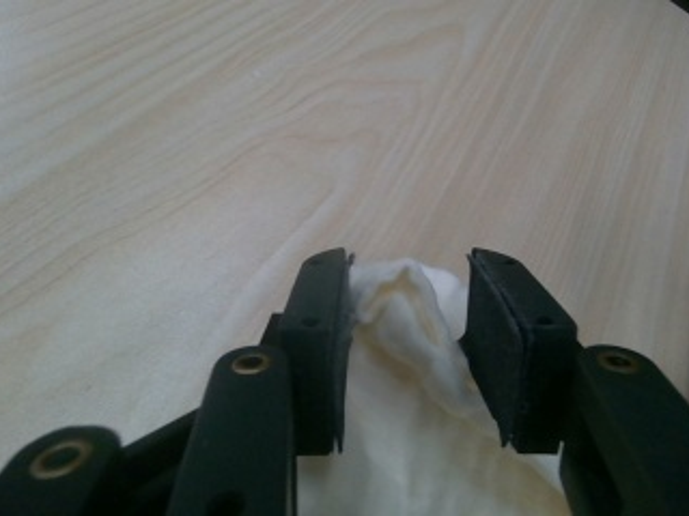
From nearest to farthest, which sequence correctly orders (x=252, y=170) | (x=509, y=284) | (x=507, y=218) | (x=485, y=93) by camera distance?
1. (x=509, y=284)
2. (x=252, y=170)
3. (x=507, y=218)
4. (x=485, y=93)

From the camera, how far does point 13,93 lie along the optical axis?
0.450 ft

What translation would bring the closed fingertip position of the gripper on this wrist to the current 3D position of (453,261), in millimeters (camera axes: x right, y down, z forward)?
(22, -6, 41)

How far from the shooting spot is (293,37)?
0.601ft

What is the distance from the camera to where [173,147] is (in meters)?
0.144

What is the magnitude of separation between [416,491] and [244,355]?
0.071 meters

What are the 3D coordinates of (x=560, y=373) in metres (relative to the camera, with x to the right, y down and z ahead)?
(0.034, 0.018, 0.072)

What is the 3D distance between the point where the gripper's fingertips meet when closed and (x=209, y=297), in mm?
51

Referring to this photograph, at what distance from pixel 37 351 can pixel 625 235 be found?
0.664ft

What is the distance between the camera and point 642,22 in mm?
287

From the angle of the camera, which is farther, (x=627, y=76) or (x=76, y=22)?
(x=627, y=76)

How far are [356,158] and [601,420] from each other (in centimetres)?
12.1

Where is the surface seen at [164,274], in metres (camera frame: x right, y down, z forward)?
(-0.047, 0.004, 0.125)

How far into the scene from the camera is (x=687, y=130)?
0.789ft

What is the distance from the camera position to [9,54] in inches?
5.63

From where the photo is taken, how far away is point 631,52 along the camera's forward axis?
262 mm

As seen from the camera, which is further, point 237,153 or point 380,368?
point 237,153

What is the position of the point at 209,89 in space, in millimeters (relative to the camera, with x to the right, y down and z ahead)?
(-45, -57, 159)

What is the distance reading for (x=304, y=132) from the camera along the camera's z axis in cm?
16.2

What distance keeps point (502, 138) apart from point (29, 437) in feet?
0.600

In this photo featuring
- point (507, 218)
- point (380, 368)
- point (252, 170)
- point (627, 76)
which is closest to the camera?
point (380, 368)

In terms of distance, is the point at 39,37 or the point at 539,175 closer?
the point at 39,37

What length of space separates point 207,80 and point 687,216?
21.1cm

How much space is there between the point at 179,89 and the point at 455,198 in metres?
0.101

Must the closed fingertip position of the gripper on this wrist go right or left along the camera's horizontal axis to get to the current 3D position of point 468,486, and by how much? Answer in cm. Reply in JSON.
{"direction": "right", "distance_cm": 1.8}

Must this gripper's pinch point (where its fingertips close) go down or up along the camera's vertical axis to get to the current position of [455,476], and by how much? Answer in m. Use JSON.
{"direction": "down", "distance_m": 0.050}

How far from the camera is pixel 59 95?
141 millimetres
